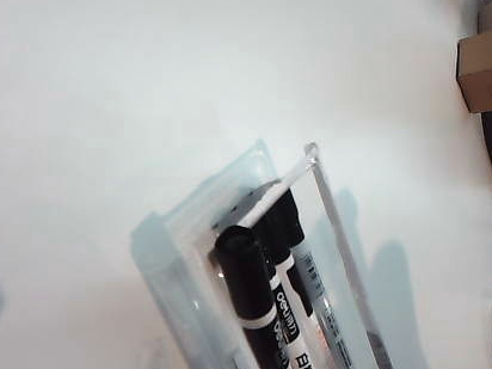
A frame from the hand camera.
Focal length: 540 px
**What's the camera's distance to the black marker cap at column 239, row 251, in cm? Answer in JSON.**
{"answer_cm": 17.9}

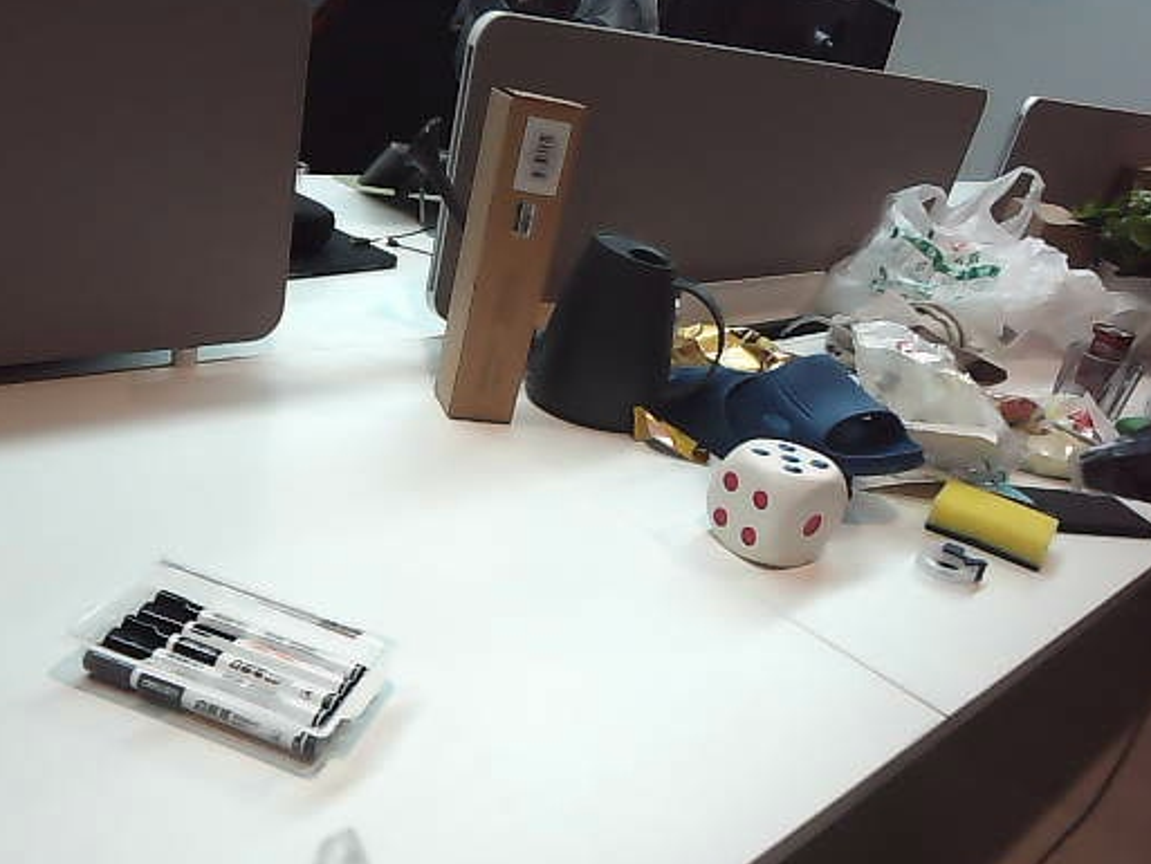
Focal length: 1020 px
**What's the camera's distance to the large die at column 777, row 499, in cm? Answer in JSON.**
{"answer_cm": 80.4}

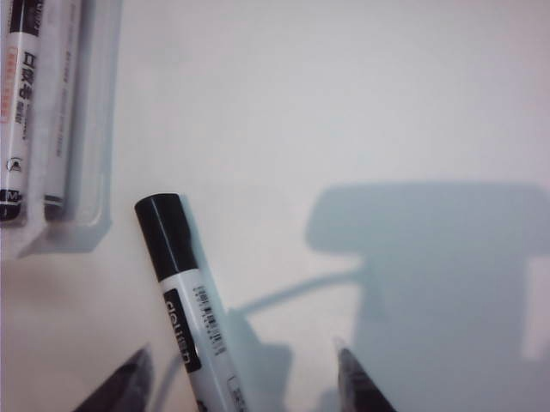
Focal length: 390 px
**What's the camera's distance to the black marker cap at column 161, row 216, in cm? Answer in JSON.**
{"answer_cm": 14.1}

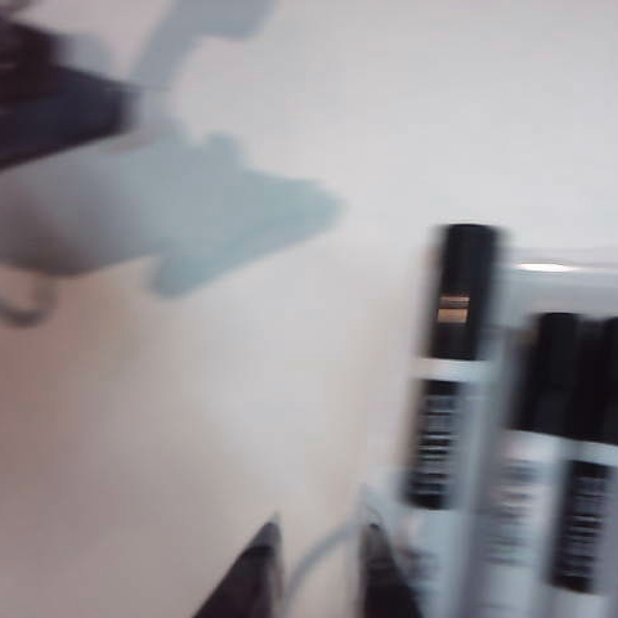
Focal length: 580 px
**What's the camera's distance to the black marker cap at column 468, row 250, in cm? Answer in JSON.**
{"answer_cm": 15.8}

